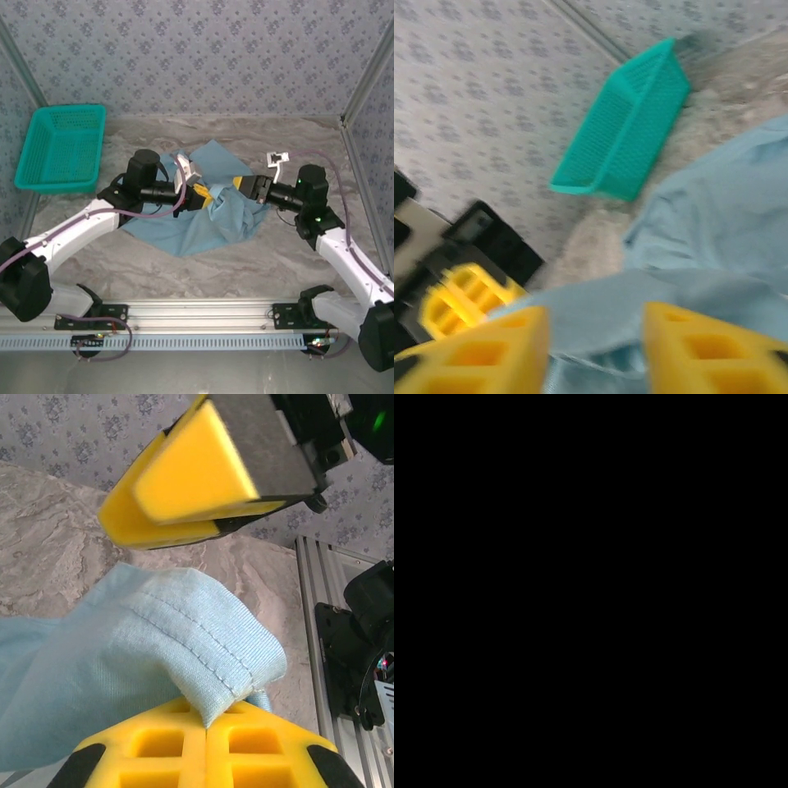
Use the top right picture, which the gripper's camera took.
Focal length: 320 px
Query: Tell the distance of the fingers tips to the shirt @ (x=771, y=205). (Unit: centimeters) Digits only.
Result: 32.4
